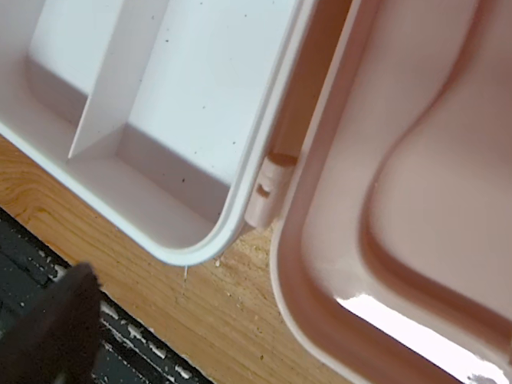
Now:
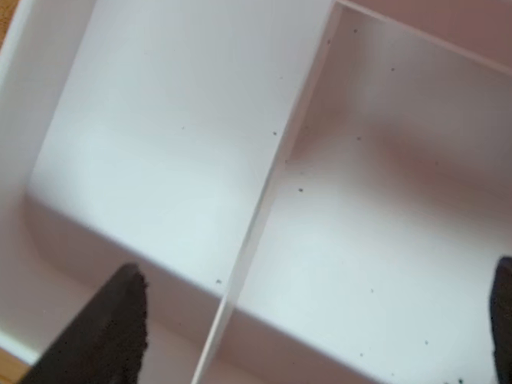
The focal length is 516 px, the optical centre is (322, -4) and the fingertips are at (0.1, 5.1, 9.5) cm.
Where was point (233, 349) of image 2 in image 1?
[125, 151]
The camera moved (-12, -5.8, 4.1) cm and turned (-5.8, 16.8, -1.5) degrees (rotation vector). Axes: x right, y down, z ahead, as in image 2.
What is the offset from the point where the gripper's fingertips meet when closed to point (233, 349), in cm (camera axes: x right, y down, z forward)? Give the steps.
Same point in image 1: (125, 151)
Lens distortion: small
Without the rotation = (125, 151) rotated by (5.8, -16.8, 1.5) degrees = (-72, 109)
Shift in x = -72 - 233 = -305 px
Pixels from centre = -72 - 322 = -394 px
Depth = (focal length · move right - pixels from centre · move ahead) / shift = (516 · (-12) - (-394) · 4.1) / (-305) = (-6192 - (-1615.4)) / (-305) = -4576.6 / (-305) = 15.0 cm
Right of the camera ≈ -2.6 cm
Down from the camera ≈ 9.6 cm
From the fingertips = (right, down, depth) - fingertips = (-2.6, 9.6, 15.0) - (0.1, 5.1, 9.5) = (-2.7, 4.5, 5.5) cm
If I closed now, would that point be between the fingertips? no
